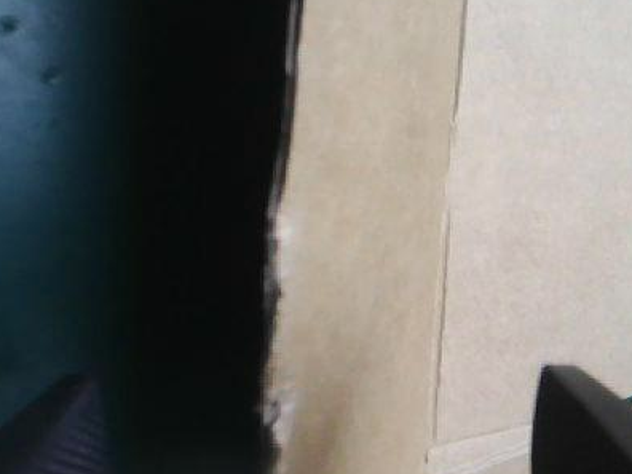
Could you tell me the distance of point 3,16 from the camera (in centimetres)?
13.6

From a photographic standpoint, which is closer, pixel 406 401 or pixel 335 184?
pixel 335 184

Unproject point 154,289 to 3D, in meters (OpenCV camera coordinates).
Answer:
(-0.033, 0.011, 0.161)

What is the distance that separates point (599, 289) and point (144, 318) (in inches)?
5.82

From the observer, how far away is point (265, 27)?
6.42 inches

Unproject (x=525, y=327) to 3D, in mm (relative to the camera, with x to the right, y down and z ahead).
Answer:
(61, 26, 229)

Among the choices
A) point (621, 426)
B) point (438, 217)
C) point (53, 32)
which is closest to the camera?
point (621, 426)

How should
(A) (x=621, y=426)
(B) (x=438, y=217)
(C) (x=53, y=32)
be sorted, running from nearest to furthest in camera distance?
(A) (x=621, y=426) → (C) (x=53, y=32) → (B) (x=438, y=217)

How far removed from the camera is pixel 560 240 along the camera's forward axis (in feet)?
0.754

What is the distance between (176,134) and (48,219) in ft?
0.097

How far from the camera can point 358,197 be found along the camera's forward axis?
134mm

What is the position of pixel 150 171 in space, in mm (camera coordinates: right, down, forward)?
(-33, -13, 156)

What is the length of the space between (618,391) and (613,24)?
118mm

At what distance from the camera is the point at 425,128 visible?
6.64 inches

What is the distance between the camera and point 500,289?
22.0 cm

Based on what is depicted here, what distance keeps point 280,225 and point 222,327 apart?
0.223 feet

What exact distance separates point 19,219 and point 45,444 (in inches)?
2.38

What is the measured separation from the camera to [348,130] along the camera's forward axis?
125 millimetres

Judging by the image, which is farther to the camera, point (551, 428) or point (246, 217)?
point (246, 217)

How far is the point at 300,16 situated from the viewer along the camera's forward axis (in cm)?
10.3

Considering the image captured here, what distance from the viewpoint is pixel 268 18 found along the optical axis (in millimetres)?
163

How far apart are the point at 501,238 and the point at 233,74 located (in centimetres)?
9.3

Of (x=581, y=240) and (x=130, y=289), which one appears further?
(x=581, y=240)
